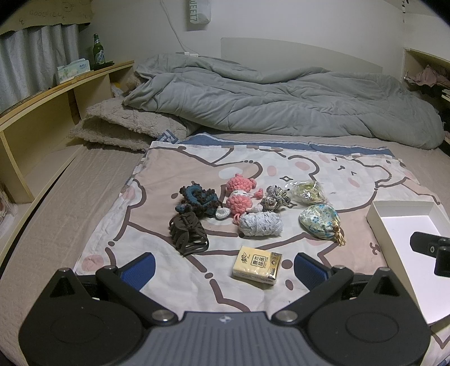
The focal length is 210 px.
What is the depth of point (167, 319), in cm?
5.9
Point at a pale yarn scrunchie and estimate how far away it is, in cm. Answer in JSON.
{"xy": [260, 224], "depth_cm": 38.5}
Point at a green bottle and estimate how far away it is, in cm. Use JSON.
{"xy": [99, 53], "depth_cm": 83.8}
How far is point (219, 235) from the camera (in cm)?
41.0
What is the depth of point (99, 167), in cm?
62.0
